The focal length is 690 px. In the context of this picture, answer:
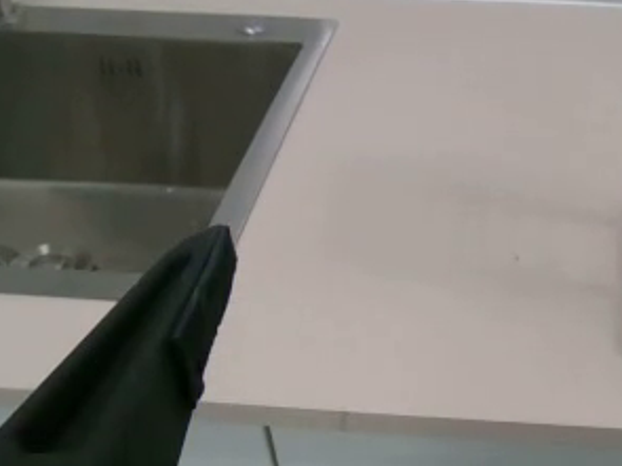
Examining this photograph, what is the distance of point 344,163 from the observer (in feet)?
1.627

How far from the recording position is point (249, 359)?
14.18 inches

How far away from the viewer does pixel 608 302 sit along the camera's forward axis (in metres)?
0.366

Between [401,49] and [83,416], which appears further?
[401,49]

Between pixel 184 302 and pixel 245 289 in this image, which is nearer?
pixel 184 302

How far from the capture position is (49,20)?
73.0cm

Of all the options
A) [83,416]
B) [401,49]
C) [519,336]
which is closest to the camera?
[83,416]

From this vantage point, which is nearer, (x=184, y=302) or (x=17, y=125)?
(x=184, y=302)

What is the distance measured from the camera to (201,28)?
697 mm

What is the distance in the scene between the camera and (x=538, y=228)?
42.2cm

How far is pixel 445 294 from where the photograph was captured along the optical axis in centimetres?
38.3

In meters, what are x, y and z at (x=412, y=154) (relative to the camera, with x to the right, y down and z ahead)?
(0.074, -0.056, 0.500)

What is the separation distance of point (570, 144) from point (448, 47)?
0.186m

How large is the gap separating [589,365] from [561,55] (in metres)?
0.376

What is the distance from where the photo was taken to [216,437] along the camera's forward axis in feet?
1.240

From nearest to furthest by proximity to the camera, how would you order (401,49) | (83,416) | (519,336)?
(83,416)
(519,336)
(401,49)

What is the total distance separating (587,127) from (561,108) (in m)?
0.032

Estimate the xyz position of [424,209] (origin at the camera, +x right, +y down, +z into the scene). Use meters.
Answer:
(0.074, -0.015, 0.446)

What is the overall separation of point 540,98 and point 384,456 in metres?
0.333

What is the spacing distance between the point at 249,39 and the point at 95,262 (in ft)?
0.825

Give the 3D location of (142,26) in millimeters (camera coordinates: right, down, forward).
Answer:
(-150, -190, 707)

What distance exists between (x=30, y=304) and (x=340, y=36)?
383mm

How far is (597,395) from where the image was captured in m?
0.317
